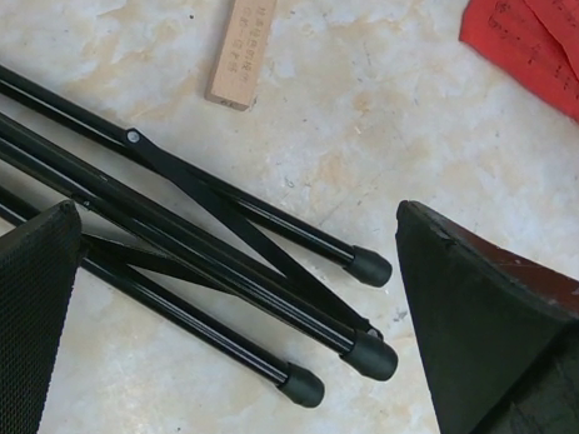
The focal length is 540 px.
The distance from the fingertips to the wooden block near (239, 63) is 17.4 cm.
